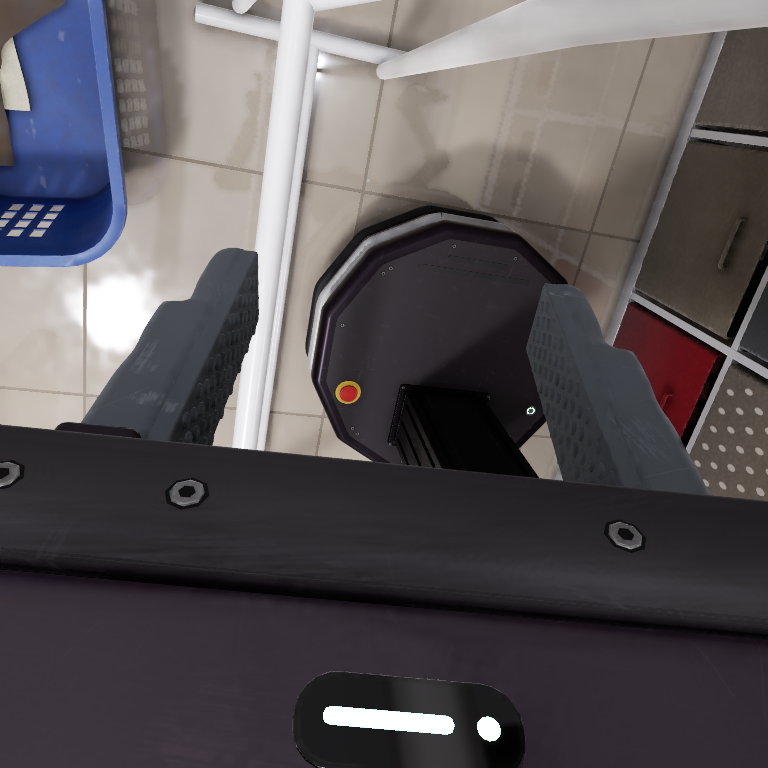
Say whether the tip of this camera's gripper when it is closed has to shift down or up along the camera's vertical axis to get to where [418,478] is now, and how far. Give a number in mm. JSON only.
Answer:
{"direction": "down", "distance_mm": 33}

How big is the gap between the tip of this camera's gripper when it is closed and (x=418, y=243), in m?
0.944

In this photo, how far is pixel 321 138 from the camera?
4.005 feet

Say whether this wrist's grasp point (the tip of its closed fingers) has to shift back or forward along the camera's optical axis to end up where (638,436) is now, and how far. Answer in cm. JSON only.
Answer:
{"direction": "back", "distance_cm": 5.4}

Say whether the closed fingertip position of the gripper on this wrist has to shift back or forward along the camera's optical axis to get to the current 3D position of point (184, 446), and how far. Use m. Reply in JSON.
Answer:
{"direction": "back", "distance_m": 0.085}

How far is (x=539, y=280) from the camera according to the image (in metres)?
1.146

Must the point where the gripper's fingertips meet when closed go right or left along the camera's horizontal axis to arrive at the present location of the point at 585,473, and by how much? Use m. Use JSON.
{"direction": "right", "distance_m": 0.033}

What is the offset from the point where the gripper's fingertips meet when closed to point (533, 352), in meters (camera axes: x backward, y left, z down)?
(0.004, -0.034, 0.013)

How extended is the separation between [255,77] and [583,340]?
47.01 inches

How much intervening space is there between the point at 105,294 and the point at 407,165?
0.663 m

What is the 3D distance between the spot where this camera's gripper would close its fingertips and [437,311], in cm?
98.5

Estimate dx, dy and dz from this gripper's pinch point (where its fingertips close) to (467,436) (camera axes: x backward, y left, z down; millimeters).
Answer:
(-900, -137, 110)

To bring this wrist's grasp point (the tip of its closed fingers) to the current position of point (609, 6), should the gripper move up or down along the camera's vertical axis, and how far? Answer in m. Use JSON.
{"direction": "up", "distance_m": 0.121}

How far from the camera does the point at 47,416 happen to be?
4.477ft

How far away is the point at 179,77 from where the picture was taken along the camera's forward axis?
44.68 inches

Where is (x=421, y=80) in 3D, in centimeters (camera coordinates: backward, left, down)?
(-120.7, -7.2, -58.1)

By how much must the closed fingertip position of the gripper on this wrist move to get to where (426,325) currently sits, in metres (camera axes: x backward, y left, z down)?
(-0.982, -0.074, -0.085)

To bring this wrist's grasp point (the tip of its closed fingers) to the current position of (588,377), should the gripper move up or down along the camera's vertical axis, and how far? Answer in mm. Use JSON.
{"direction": "down", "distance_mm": 20}

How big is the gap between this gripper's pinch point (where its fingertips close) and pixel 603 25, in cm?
16.9

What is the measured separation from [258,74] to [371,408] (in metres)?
0.648
